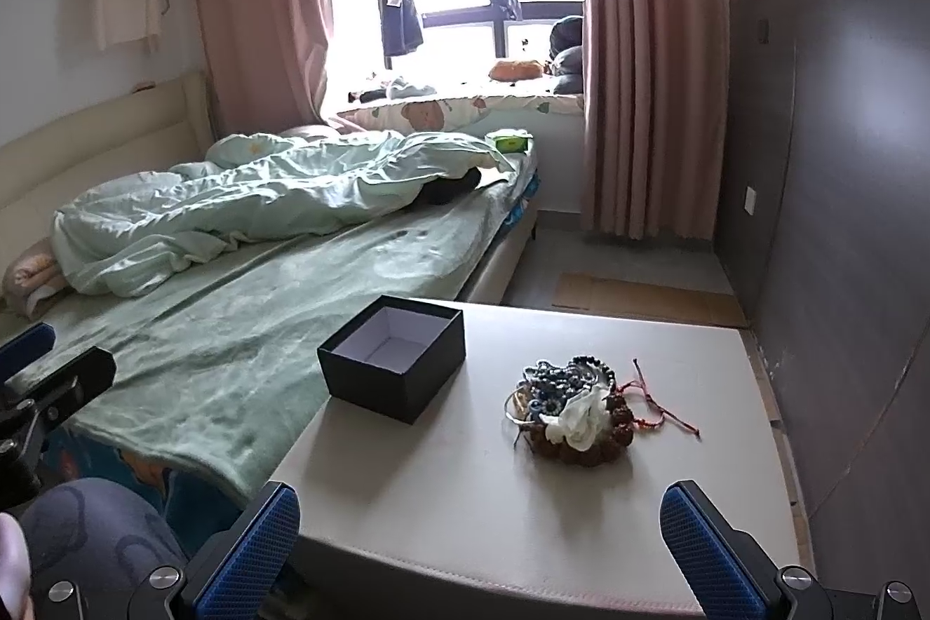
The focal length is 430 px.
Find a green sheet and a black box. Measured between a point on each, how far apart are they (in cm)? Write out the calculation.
Green sheet: at (217, 387), depth ≈ 45.4 cm
Black box: at (376, 374), depth ≈ 37.3 cm
Difference in the image plane ≈ 22.6 cm
Depth difference = 45.4 - 37.3 = 8.1 cm
Distance = √(difference in the image plane² + depth difference²) = √(22.6² + 8.1²) = 24.0 cm
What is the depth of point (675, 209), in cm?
161.9
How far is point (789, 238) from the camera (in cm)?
91.0
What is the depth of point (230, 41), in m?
1.57
